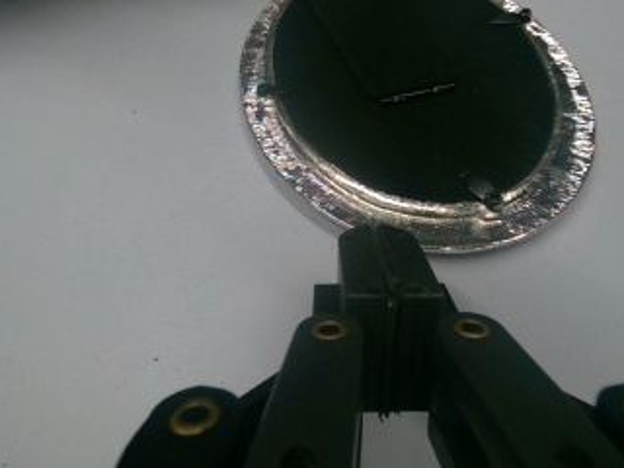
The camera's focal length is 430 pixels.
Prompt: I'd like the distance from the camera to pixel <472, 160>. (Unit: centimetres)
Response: Its depth is about 13.5 centimetres.

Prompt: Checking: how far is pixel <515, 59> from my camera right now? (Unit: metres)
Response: Approximately 0.157 metres.

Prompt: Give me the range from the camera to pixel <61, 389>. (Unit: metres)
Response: Around 0.119 metres.

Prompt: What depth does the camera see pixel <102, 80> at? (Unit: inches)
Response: 7.8 inches, roughly.

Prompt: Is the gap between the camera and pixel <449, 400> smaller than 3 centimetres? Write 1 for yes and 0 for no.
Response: 0

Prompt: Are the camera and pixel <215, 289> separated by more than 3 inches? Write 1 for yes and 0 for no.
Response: 1

